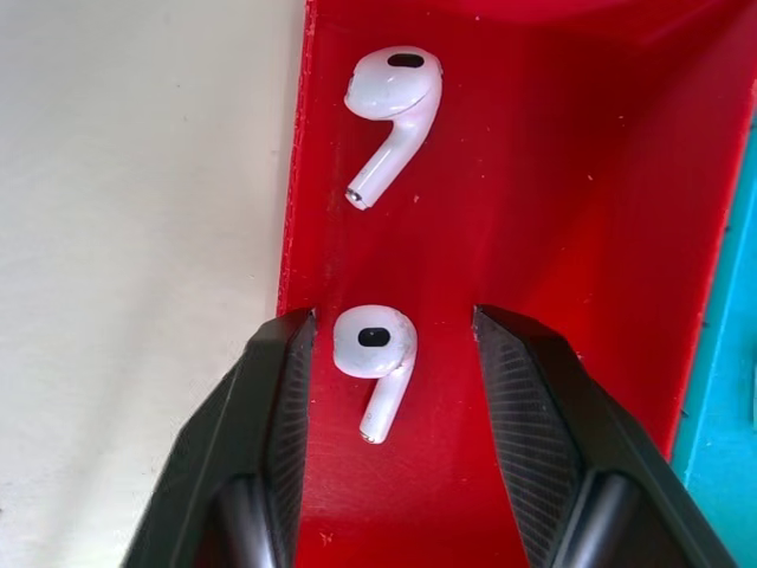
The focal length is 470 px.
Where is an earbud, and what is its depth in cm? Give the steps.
Pixel: (395, 83)
Opposite edges: (359, 208), (408, 46)
Apparent size = sqrt((408 - 359)^2 + (208 - 46)^2) = 169 px
Actual size ≈ 3.6 cm
Distance = focal length * actual size / apparent size = 470 * 3.6 / 169 = 10.0 cm
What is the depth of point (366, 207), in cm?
10.5
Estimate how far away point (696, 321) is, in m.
0.09
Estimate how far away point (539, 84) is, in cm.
10.5
